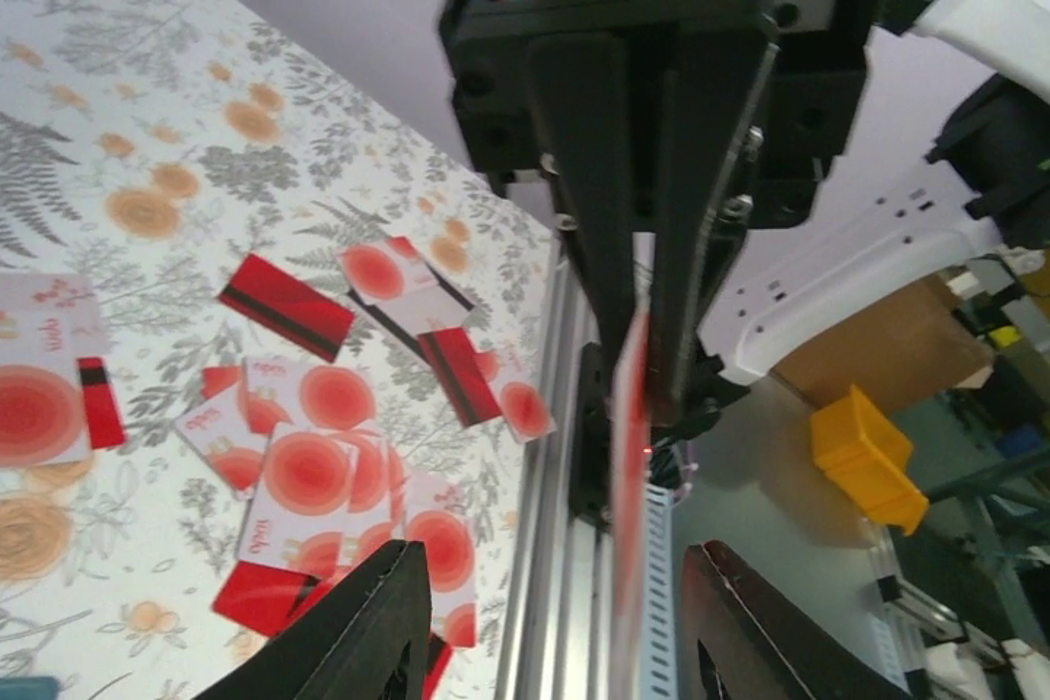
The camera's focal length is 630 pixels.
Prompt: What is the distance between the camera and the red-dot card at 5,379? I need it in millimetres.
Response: 305 mm

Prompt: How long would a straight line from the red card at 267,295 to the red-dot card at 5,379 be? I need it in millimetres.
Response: 156 mm

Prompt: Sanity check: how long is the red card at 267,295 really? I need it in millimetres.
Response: 84 mm

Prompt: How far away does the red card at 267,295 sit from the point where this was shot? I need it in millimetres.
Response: 433 mm

